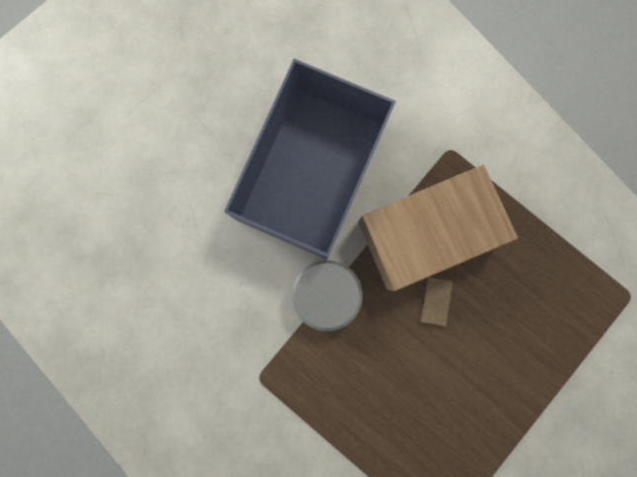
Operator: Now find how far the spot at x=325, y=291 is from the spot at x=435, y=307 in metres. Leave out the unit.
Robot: 0.141
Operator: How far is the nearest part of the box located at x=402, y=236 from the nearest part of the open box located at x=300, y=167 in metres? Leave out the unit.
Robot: 0.016
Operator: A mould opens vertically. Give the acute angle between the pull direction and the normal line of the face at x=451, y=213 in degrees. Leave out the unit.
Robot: 0
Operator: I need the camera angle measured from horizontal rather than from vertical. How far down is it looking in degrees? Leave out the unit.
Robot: 85
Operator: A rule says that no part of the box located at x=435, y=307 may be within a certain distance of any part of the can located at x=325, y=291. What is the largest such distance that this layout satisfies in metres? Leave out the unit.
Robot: 0.079
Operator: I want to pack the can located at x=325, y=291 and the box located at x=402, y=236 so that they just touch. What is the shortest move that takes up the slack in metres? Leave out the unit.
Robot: 0.030
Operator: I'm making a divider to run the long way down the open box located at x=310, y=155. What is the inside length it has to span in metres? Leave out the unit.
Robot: 0.187
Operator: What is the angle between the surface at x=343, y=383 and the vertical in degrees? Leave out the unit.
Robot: 90
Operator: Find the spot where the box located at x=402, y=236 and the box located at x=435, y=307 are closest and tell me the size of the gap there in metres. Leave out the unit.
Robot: 0.005
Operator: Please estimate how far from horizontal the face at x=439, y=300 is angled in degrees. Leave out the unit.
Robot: 0
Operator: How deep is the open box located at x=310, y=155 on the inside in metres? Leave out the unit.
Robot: 0.081
